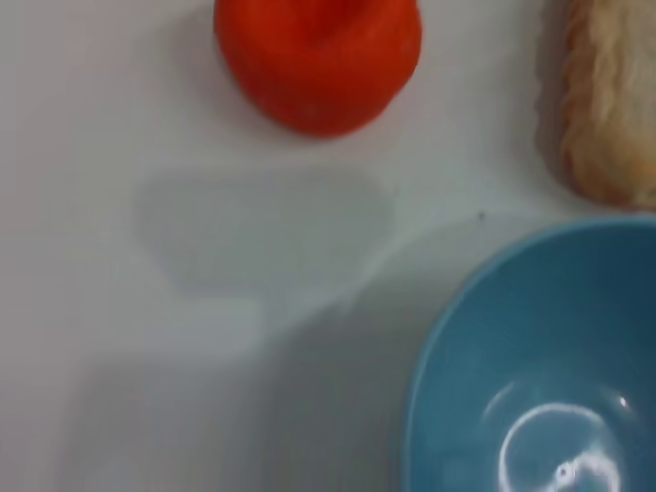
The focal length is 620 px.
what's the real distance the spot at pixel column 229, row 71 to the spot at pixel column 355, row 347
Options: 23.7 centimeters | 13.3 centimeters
13.3 centimeters
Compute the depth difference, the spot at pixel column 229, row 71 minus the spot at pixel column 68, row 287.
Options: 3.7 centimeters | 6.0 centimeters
3.7 centimeters
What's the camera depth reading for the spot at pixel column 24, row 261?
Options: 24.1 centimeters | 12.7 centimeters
24.1 centimeters
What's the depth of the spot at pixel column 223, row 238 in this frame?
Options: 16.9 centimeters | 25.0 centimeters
25.0 centimeters
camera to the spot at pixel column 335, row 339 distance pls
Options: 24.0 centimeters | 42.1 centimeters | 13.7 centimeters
24.0 centimeters
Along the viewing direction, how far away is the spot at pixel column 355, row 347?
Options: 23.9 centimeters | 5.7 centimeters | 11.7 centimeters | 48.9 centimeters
23.9 centimeters
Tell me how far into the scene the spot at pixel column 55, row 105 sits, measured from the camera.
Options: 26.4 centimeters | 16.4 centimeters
26.4 centimeters
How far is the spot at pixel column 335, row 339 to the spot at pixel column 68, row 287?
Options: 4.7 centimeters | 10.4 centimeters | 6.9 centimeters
10.4 centimeters
